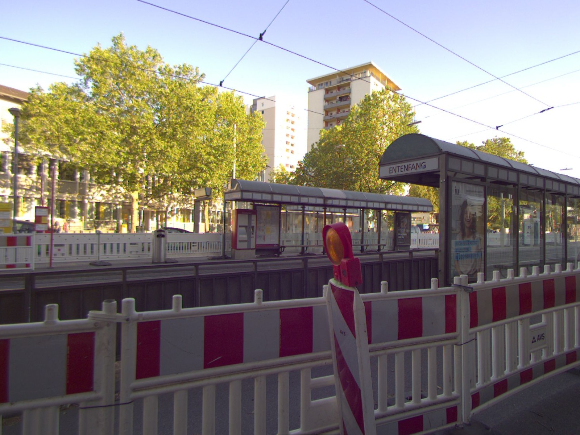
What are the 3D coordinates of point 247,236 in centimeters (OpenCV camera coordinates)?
(-173, 73, 1471)

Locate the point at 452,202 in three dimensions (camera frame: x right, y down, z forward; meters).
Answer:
(2.99, -0.26, 6.39)

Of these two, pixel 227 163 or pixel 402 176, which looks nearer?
pixel 402 176

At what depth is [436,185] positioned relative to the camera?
6.29 m

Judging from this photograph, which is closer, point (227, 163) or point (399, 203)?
point (399, 203)

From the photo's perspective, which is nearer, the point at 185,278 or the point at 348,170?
the point at 185,278

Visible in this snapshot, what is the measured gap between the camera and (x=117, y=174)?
34251 mm

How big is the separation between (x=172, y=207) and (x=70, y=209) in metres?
12.2

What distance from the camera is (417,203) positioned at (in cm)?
1936

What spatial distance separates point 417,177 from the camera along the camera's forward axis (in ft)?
27.4

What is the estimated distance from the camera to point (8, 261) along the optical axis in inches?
388

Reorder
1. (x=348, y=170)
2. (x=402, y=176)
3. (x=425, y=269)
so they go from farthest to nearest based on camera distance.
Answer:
(x=348, y=170) > (x=402, y=176) > (x=425, y=269)

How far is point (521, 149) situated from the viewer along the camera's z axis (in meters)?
64.6

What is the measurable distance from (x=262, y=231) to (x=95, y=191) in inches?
1225

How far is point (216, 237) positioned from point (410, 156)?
988cm

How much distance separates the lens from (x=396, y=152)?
282 inches

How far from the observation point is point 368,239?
19.8m

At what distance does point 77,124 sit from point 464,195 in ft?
93.1

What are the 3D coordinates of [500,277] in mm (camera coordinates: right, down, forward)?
(5586, 1538, 9136)

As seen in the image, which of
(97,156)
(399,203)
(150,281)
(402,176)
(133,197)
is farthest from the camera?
(133,197)

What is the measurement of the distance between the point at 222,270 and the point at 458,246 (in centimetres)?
748

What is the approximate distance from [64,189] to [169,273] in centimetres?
3247

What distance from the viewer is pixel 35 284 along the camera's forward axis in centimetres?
920
